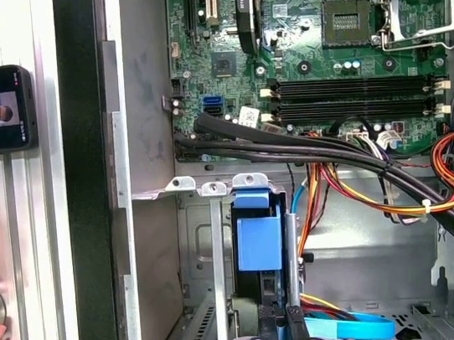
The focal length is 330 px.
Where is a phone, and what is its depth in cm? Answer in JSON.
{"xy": [13, 106], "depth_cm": 31.1}
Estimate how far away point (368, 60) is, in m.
0.294
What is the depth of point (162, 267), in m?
0.264
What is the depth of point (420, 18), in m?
0.291
